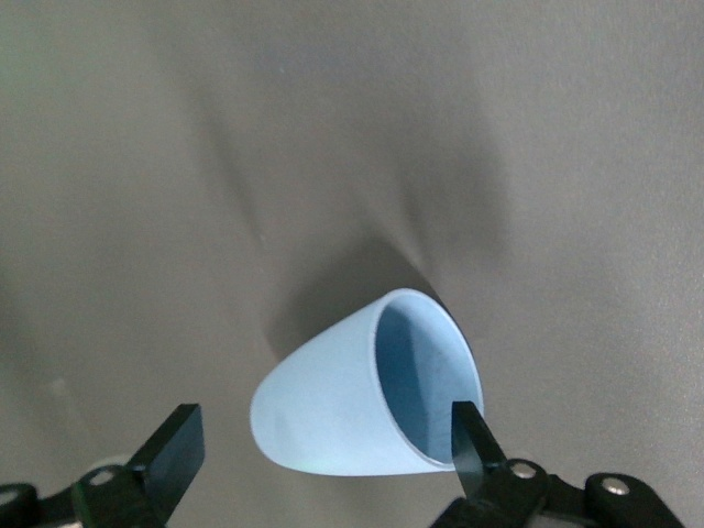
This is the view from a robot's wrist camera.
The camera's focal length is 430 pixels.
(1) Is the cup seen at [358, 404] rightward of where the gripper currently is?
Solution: yep
